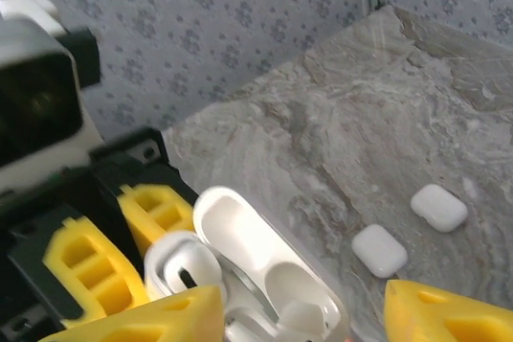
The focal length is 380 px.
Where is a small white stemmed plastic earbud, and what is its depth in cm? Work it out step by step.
Location: (179, 263)
Edges: (144, 264), (220, 267)
Apparent span = √((220 - 144)² + (267 - 264)²) = 76 px
Physical span ≈ 2.3 cm
Depth = focal length × physical span / apparent span = 380 × 2.3 / 76 = 11.5 cm
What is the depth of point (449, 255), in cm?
40.3
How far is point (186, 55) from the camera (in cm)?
69.3
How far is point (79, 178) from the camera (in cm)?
15.2
